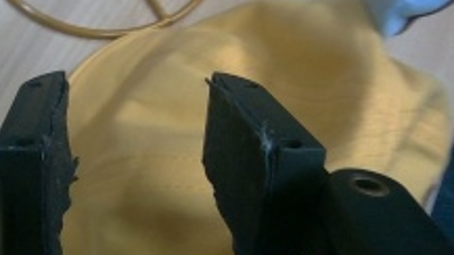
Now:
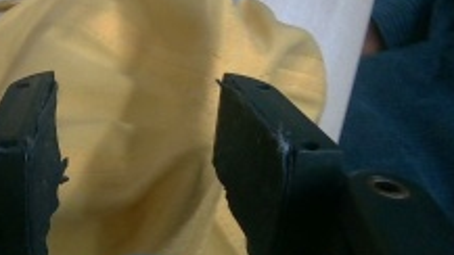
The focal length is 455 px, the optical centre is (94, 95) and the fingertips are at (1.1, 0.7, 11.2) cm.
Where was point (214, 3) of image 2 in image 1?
[365, 39]
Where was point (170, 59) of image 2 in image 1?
[296, 93]
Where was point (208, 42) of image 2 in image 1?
[359, 73]
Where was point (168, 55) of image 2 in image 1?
[294, 89]
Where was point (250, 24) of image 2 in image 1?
[397, 64]
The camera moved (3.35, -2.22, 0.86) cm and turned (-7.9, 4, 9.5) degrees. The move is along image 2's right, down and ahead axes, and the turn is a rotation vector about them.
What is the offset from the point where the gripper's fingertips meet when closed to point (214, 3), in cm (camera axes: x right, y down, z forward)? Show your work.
In image 1: (365, 39)
Lens distortion: small
With the camera's turn undone = (365, 39) rotated by (7.9, -4, -9.5) degrees = (314, -64)
Shift in x = 314 - 214 = 100 px
Pixels from centre = 314 - 94 = 220 px
Depth = (focal length * move right - pixels from centre * move ahead) / shift = (455 * 3.35 - 220 * 0.86) / 100 = (1524.25 - 189.2) / 100 = 1335.05 / 100 = 13.4 cm
Right of the camera = (x - centre x) * depth / focal length = (214 - 94) * 13.4 / 455 = 3.5 cm
Down from the camera = (y - centre y) * depth / focal length = (3 - 95) * 13.4 / 455 = -2.7 cm
Offset = (right, down, depth) - fingertips = (3.5, -2.7, 13.4) - (1.1, 0.7, 11.2) = (2.4, -3.4, 2.2) cm
Between the fingers? no
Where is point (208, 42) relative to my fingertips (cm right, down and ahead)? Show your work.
In image 1: (359, 73)
Lens distortion: small
With the camera's turn undone = (359, 73) rotated by (7.9, -4, -9.5) degrees = (311, -29)
Shift in x = 311 - 208 = 103 px
Pixels from centre = 311 - 94 = 217 px
Depth = (focal length * move right - pixels from centre * move ahead) / shift = (455 * 3.35 - 217 * 0.86) / 103 = (1524.25 - 186.62) / 103 = 1337.63 / 103 = 13.0 cm
Right of the camera = (x - centre x) * depth / focal length = (208 - 94) * 13.0 / 455 = 3.3 cm
Down from the camera = (y - centre y) * depth / focal length = (42 - 95) * 13.0 / 455 = -1.5 cm
Offset = (right, down, depth) - fingertips = (3.3, -1.5, 13.0) - (1.1, 0.7, 11.2) = (2.2, -2.2, 1.8) cm
Between the fingers? no
